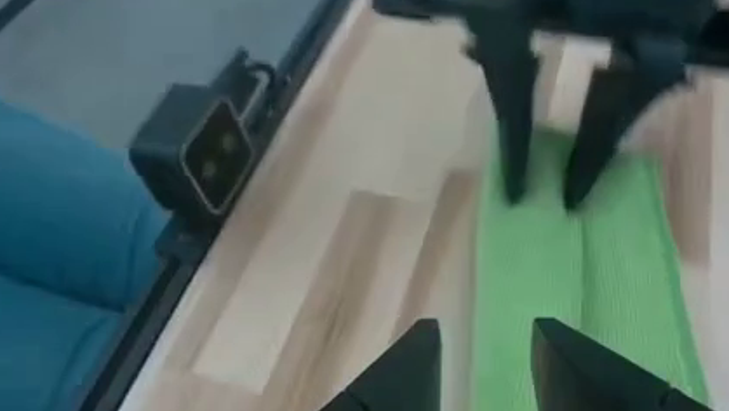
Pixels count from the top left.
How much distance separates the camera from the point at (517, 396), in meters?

Approx. 0.219 m.

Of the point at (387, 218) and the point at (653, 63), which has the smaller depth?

The point at (653, 63).

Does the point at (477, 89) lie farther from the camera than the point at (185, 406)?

Yes.

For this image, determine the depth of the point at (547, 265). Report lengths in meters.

Approx. 0.253 m.

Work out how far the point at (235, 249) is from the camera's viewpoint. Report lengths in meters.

Approx. 0.277 m.

